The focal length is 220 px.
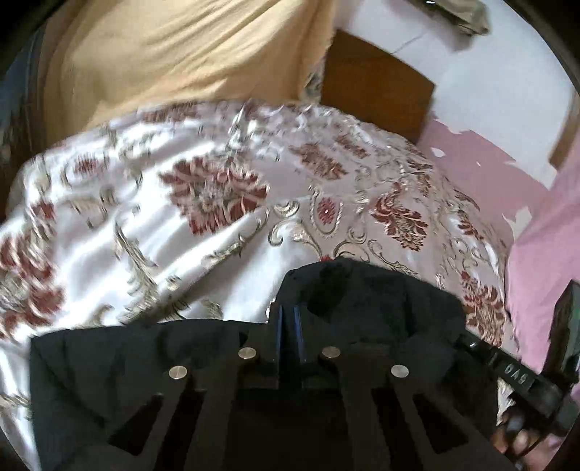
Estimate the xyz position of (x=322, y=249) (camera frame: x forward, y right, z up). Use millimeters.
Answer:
(284, 46, 4)

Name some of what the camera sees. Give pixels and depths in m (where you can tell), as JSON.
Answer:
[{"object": "pink pillow", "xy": [544, 261]}, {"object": "wooden headboard", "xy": [373, 83], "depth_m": 0.880}, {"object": "large black garment", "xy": [381, 308]}, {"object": "beige cloth", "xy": [163, 54]}, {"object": "white satin bedspread", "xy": [181, 236], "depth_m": 0.219}]

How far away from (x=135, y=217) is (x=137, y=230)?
2.2 centimetres

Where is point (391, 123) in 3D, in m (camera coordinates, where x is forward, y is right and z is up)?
(1.054, 0.620, 0.764)

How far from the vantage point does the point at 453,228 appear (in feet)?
1.73

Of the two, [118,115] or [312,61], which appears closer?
[118,115]

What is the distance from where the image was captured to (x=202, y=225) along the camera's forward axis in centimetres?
23.6

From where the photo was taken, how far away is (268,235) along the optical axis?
0.866 ft

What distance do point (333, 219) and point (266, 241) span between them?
119 mm

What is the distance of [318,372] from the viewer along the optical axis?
0.235 feet

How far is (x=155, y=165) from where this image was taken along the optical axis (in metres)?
0.26

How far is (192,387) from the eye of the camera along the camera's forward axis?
0.200ft

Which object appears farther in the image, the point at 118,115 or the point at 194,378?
the point at 118,115

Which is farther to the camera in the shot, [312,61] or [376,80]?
[376,80]

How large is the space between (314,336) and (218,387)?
46mm

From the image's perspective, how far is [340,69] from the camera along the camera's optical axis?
82.3 centimetres

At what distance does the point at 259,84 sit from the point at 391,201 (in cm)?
65.2

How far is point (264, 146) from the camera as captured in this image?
445mm
